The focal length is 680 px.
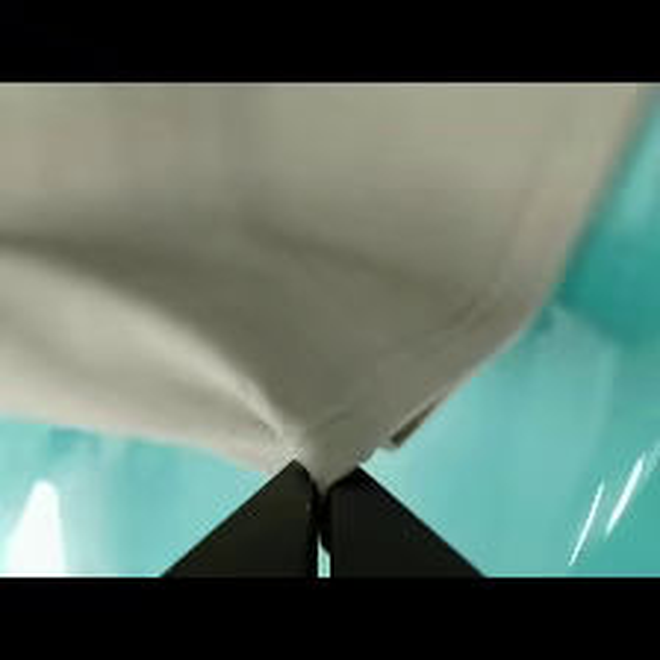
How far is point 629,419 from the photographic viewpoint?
0.23m

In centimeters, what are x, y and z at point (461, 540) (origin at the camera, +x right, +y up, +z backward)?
(7.1, -7.1, -27.6)

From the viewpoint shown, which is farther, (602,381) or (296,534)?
(602,381)

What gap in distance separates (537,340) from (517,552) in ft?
0.29

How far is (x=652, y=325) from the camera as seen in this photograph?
0.22m

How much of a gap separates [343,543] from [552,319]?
0.474 feet

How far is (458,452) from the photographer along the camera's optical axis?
263 mm

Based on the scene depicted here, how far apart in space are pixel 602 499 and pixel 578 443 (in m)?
0.02

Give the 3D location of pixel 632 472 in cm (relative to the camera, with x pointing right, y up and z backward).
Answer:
(12.0, -3.7, -23.6)

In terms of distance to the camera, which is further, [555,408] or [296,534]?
[555,408]

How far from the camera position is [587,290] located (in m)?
0.22

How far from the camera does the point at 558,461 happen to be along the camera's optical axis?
9.70 inches

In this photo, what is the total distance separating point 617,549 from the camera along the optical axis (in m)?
0.25

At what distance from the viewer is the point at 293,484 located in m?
0.14

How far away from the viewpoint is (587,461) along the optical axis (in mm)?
242

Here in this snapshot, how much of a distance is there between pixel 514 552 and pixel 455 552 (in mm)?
169

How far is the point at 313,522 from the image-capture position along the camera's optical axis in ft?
0.41

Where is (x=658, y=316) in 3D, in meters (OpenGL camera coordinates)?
(0.118, 0.016, -0.216)

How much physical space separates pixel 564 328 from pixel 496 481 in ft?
0.22
